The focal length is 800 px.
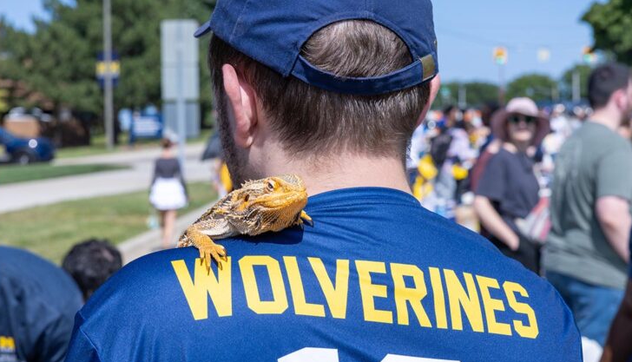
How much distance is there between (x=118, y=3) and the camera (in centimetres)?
4826

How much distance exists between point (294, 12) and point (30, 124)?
51.0 metres

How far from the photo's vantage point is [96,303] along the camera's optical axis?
121 cm

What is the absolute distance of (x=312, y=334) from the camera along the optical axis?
1219 millimetres

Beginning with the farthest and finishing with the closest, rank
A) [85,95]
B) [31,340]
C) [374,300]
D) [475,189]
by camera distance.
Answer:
1. [85,95]
2. [475,189]
3. [31,340]
4. [374,300]

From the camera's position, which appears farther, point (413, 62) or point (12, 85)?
point (12, 85)

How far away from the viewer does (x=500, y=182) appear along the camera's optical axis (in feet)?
20.3

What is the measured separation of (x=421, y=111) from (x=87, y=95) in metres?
48.9

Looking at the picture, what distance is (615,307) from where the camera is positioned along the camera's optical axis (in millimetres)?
4662

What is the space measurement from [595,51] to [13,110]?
1478 inches

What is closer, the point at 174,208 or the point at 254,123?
the point at 254,123

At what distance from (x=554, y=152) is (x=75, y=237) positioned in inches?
336

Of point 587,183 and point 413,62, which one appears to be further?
point 587,183

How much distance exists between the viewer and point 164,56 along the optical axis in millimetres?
13582

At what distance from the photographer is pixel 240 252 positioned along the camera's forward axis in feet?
4.23

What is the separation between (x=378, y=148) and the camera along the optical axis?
1398 mm

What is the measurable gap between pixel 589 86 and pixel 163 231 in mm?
8403

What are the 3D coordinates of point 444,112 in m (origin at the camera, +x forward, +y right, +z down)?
(18.17, 2.93, -1.57)

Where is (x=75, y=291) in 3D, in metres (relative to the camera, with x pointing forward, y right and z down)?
(3.25, -0.97, 0.45)

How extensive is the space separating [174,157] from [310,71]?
11462mm

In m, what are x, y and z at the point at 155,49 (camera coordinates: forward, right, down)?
(48.41, -9.70, -7.99)

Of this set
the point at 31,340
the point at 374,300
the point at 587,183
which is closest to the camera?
the point at 374,300

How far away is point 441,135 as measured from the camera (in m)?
12.9
